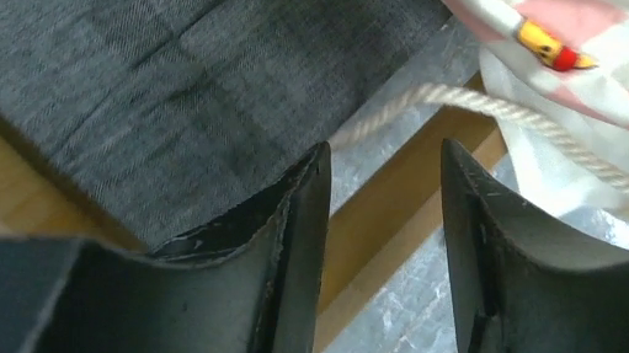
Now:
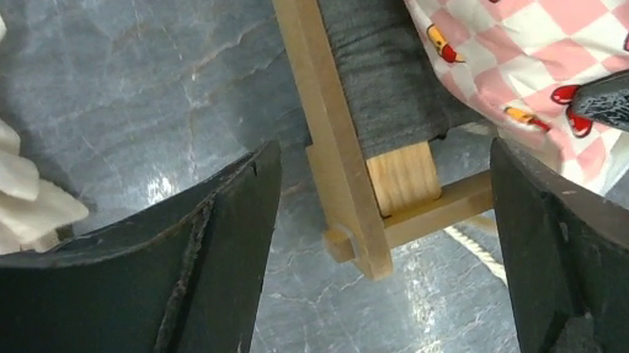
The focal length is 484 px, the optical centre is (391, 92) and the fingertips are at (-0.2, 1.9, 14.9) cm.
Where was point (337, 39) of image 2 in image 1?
[44, 141]
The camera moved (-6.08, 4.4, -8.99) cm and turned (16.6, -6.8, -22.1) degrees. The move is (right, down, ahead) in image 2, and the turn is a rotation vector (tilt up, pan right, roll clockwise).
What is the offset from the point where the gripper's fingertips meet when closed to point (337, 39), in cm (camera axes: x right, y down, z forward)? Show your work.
Same point in image 1: (44, 141)
Lens distortion: small
Without the rotation = (44, 141) rotated by (-16.6, 6.8, 22.1) degrees = (95, 155)
Parallax in x = 95 - 337 = -242 px
Pixels from centre = 95 - 391 = -296 px
Depth = (focal length * move right - pixels from centre * move ahead) / parallax = (484 * (-6.08) - (-296) * (-8.99)) / (-242) = (-2942.72 - 2661.04) / (-242) = -5603.76 / (-242) = 23.2 cm
Right of the camera = (x - centre x) * depth / focal length = (337 - 391) * 23.2 / 484 = -2.6 cm
Down from the camera = (y - centre y) * depth / focal length = (39 - 92) * 23.2 / 484 = -2.5 cm
From the fingertips = (right, down, depth) - fingertips = (-2.6, -2.5, 23.2) - (-0.2, 1.9, 14.9) = (-2.4, -4.4, 8.3) cm
Would closing now pinch that exact spot? no
